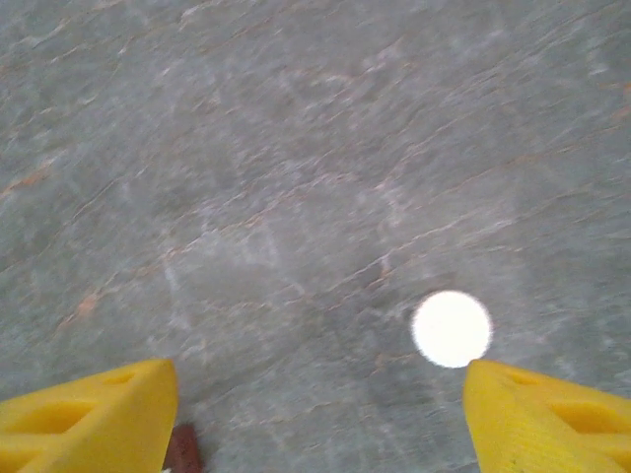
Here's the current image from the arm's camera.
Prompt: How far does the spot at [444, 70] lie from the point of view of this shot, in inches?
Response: 9.4 inches.

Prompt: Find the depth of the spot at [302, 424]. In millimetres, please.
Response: 226 millimetres.

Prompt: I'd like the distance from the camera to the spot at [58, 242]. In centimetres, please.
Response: 26.0 centimetres.

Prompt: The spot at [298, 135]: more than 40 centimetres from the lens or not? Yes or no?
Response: No.

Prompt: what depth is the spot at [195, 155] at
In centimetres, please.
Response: 25.3 centimetres.

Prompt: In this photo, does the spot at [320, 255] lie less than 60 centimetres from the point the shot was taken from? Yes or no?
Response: Yes.

